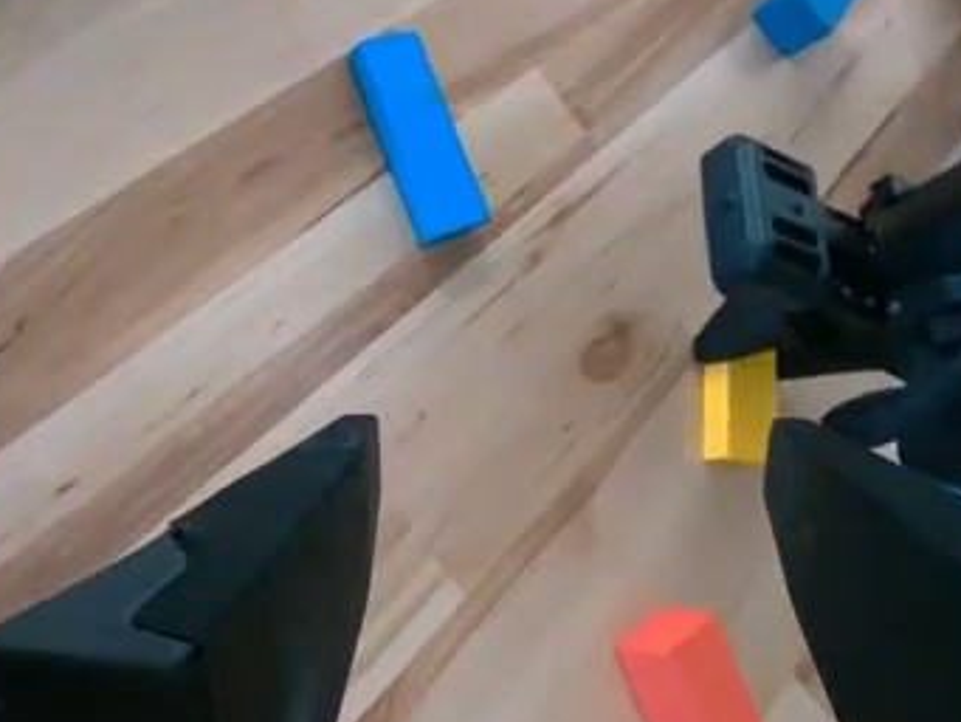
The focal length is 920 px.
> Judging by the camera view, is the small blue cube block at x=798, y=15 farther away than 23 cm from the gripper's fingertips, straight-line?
yes
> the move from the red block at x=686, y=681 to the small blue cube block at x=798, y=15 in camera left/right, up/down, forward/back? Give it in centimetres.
right by 8.0 cm, up by 27.2 cm and forward by 12.6 cm
